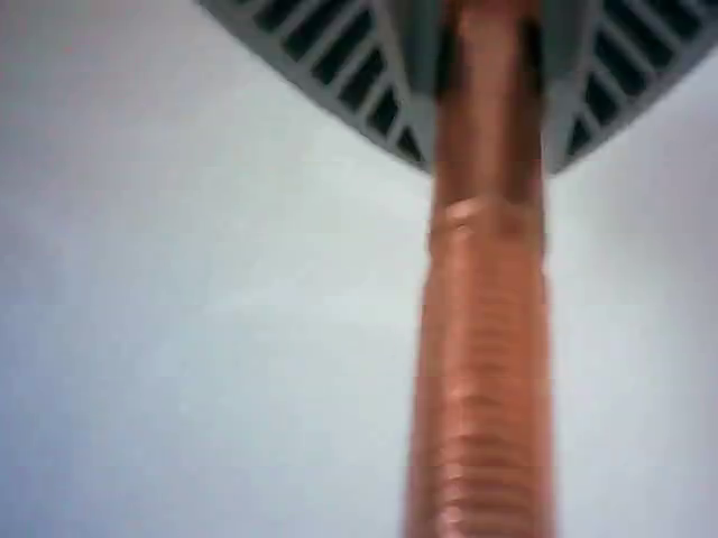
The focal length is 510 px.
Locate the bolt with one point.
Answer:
[488,336]

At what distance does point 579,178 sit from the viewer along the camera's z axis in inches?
6.53
